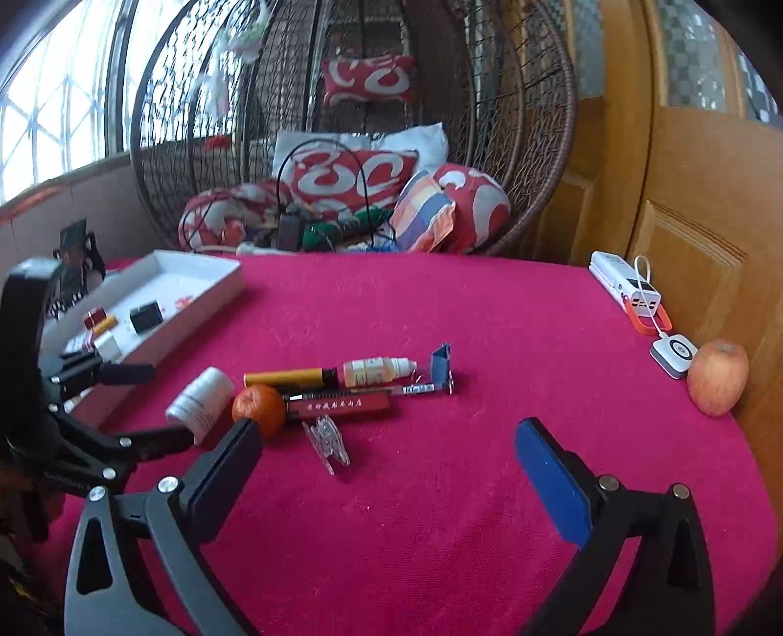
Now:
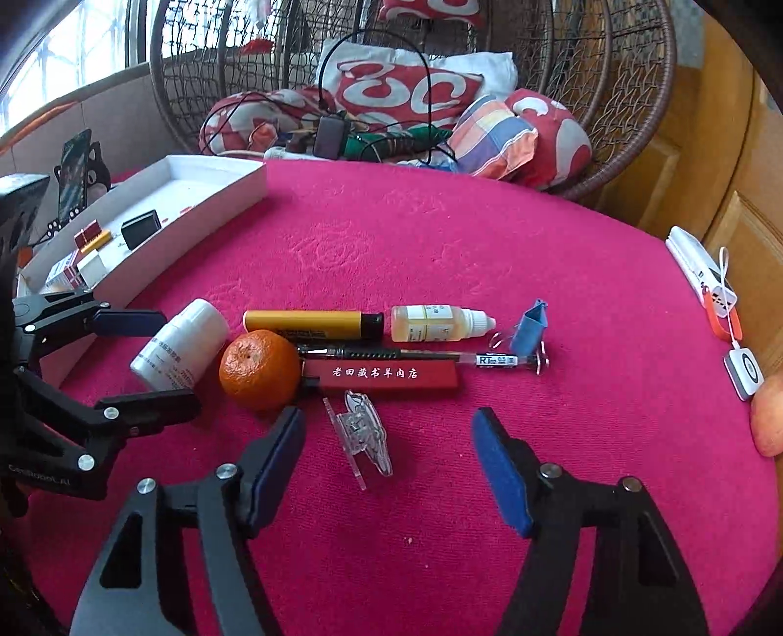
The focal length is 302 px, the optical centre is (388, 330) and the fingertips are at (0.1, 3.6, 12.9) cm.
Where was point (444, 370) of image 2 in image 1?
[379, 398]
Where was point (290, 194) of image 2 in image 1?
[263, 286]
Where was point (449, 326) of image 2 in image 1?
[381, 371]
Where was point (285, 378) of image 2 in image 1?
[275, 414]
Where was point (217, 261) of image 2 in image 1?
[214, 342]
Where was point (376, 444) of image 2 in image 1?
[337, 445]
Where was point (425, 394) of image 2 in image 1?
[371, 416]
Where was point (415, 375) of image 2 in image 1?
[360, 404]
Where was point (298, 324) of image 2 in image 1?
[280, 379]
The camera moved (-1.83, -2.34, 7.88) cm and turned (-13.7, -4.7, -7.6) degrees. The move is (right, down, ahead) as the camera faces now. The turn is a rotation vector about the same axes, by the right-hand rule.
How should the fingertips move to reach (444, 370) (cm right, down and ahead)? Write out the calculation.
Same point in image 1: (379, 398)
Lens distortion: small
Without the rotation = (379, 398) rotated by (13.7, 4.7, 7.6) degrees = (400, 325)
Disparity in y = 325 - 370 = -45 px
Pixels from centre = 325 - 330 = -5 px
Depth = (focal length · move down - pixels from centre · move ahead) / disparity = (302 · (-2.34) - (-5) · 7.88) / (-45) = (-706.68 - (-39.4)) / (-45) = -667.28 / (-45) = 14.8 cm
Right of the camera = (x - centre x) · depth / focal length = (444 - 388) · 14.8 / 302 = 2.7 cm
Down from the camera = (y - centre y) · depth / focal length = (370 - 330) · 14.8 / 302 = 2.0 cm
From the fingertips = (right, down, depth) - fingertips = (2.7, 2.0, 14.8) - (0.1, 3.6, 12.9) = (2.6, -1.6, 1.9) cm
Between the fingers? no
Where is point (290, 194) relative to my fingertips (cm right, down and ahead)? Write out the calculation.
Same point in image 1: (263, 286)
Lens distortion: too large to triangulate
Depth by eye ≈ 29.3 cm
Right of the camera ≈ -10.6 cm
Down from the camera ≈ -14.8 cm
From the fingertips = (right, down, depth) - fingertips = (-10.6, -14.8, 29.3) - (0.1, 3.6, 12.9) = (-10.7, -18.4, 16.4) cm
Between the fingers? no
